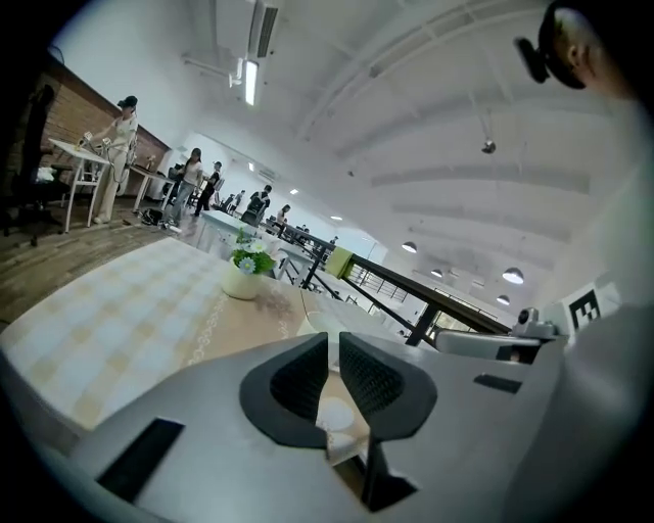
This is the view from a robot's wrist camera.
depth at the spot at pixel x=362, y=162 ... 3.7 m
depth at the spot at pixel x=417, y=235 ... 5.5 m
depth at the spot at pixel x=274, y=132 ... 3.1 m
